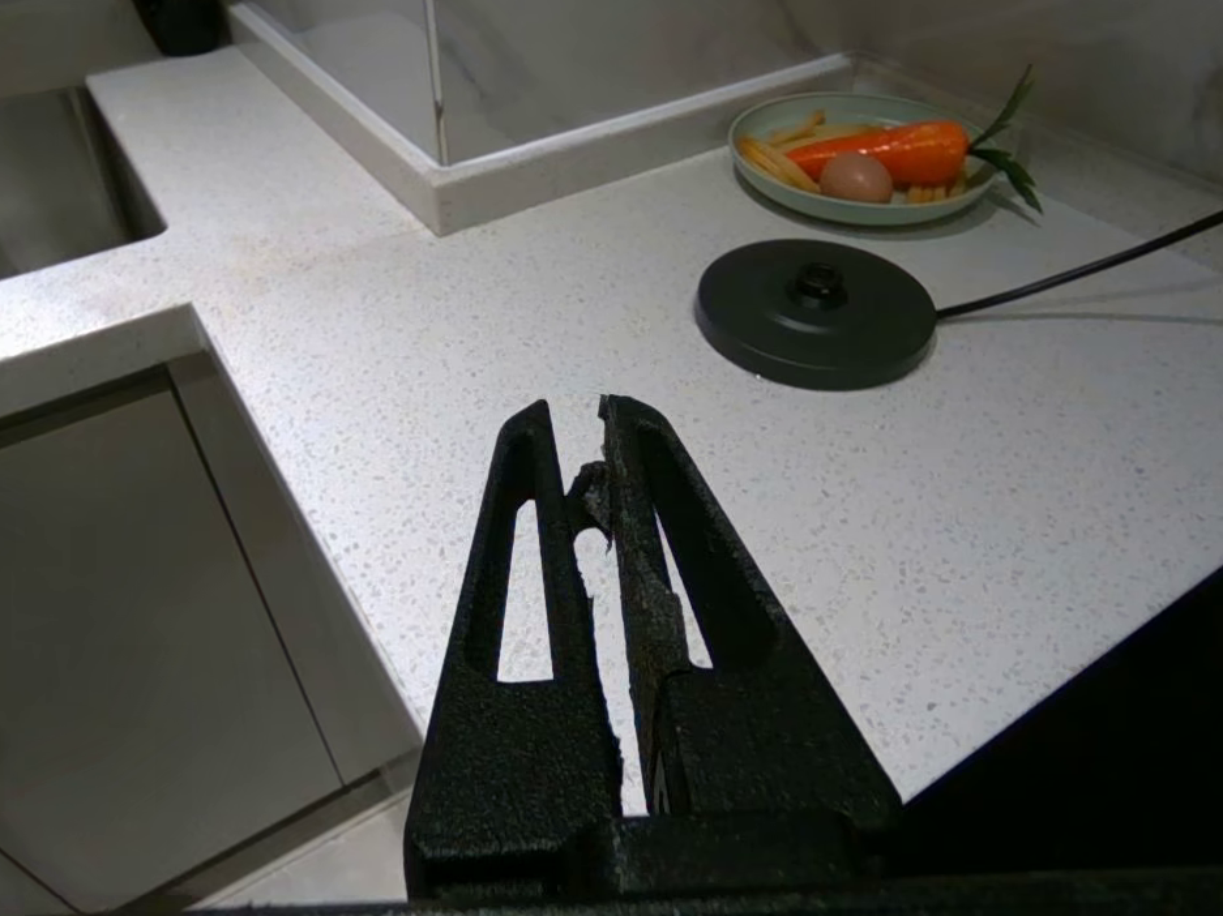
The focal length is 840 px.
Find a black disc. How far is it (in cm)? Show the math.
Pixel: (813, 311)
Opposite edges: (697, 294), (933, 334)
Apparent size = sqrt((933 - 697)^2 + (334 - 294)^2) = 239 px
True size: about 14.0 cm
Depth = focal length * true size / apparent size = 840 * 14.0 / 239 = 49.2 cm
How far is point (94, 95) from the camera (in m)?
0.83
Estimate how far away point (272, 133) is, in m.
0.76
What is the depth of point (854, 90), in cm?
75.0
